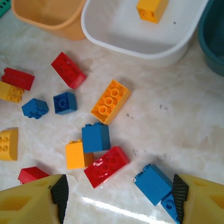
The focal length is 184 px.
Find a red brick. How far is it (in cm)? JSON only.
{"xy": [107, 165], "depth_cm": 26.8}
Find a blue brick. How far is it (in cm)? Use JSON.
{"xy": [153, 183], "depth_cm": 23.2}
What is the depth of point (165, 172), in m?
0.26
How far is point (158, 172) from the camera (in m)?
0.24
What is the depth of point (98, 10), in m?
0.29
